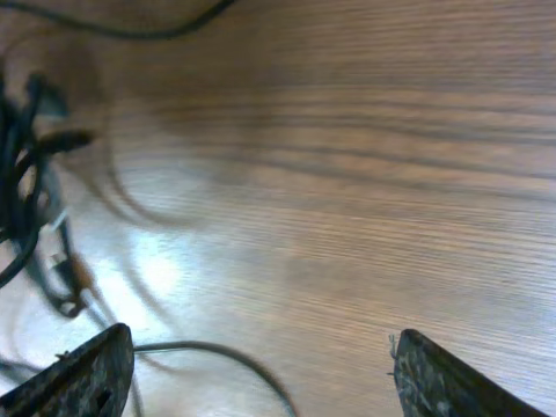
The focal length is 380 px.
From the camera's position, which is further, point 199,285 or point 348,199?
point 199,285

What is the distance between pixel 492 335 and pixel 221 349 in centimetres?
14.2

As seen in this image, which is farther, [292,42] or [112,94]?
[112,94]

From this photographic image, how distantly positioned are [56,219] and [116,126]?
0.085 m

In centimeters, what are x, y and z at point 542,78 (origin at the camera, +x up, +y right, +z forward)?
(4.4, 8.9, 12.7)

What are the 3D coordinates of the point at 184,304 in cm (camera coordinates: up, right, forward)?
(-5.6, -5.5, 22.1)

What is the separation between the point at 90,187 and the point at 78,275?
2.72 inches

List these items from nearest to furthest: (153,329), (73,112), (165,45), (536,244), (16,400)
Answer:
(16,400)
(536,244)
(165,45)
(73,112)
(153,329)

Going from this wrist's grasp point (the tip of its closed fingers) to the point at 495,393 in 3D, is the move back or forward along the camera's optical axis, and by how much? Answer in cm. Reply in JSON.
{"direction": "back", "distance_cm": 3.2}

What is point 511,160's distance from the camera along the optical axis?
138 mm

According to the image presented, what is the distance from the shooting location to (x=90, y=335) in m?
0.265

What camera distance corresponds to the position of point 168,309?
0.228 meters

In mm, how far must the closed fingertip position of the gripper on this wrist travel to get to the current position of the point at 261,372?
137

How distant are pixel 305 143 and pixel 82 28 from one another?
4.94 inches

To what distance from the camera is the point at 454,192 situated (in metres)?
0.149

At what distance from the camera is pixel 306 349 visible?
0.201 m

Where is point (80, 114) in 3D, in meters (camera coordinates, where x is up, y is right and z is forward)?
(0.051, -0.107, 0.200)

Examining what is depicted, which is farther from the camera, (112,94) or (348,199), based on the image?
(112,94)

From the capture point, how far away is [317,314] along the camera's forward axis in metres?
0.191

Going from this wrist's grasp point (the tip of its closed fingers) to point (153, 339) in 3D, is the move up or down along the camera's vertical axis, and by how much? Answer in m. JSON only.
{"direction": "down", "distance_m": 0.051}

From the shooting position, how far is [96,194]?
0.216m

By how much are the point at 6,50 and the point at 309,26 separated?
174 mm

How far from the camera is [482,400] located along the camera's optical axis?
61 millimetres

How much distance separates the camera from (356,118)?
0.499 ft

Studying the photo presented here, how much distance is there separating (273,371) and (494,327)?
0.116 metres

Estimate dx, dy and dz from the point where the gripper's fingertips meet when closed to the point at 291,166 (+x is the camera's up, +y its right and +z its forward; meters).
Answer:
(0.054, 0.009, 0.074)

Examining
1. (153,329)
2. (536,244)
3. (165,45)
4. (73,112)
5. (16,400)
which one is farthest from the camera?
(153,329)
